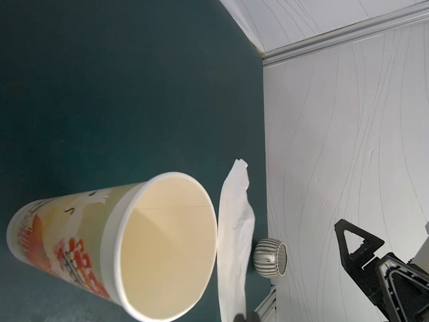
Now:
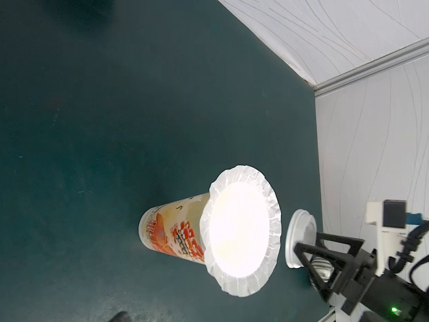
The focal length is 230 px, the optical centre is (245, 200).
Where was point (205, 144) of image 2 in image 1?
[125, 107]
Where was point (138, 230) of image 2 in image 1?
[6, 238]
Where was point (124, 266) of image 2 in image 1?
out of view
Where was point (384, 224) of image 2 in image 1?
moved
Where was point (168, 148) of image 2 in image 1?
[61, 108]
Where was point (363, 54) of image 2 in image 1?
[315, 23]
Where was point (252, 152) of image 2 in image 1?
[188, 123]
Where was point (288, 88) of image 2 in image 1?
[234, 49]
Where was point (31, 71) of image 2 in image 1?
out of view
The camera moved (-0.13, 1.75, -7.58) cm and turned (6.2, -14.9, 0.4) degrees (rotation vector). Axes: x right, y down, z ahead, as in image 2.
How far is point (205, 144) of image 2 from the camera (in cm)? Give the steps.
Match in image 1: (125, 107)
Lens distortion: small, but non-square pixels can throw off triangulation
Depth: about 41.3 cm
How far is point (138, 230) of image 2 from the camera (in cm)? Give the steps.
Match in image 1: (6, 238)
Lens distortion: small
Without the rotation = (6, 238) rotated by (-6.2, 14.9, -0.4) degrees = (103, 256)
Disparity in x = 103 - 138 = -35 px
Pixels from centre = 103 - 245 = -142 px
Depth = (focal length * move right - pixels from centre * move ahead) / disparity = (230 * (-0.13) - (-142) * (-7.58)) / (-35) = (-29.9 - 1076.36) / (-35) = -1106.26 / (-35) = 31.6 cm
